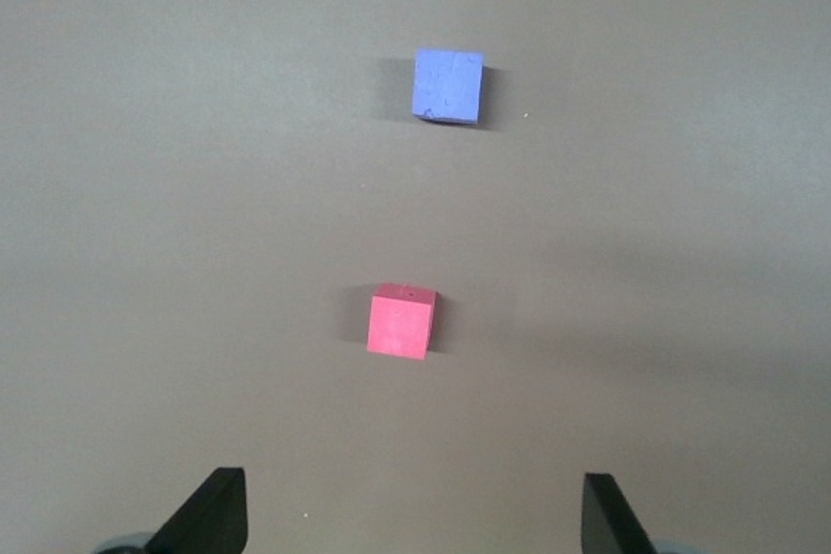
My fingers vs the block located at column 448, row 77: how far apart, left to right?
Right 0.007 m
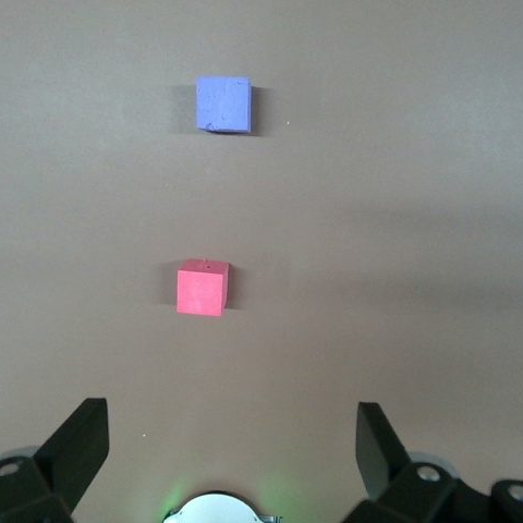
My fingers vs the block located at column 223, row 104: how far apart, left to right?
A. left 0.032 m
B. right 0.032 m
A
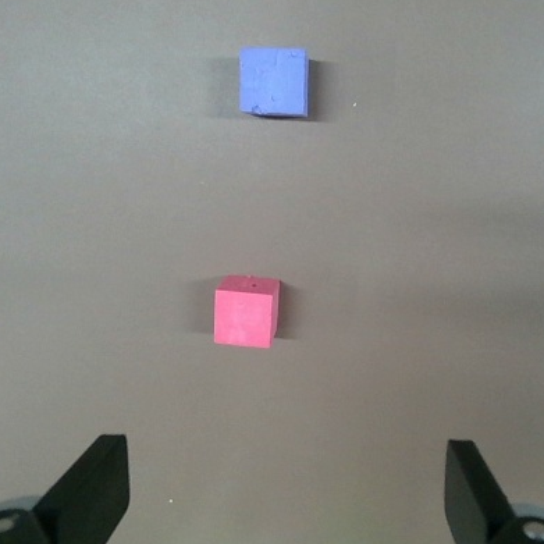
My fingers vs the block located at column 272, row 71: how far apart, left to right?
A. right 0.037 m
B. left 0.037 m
B
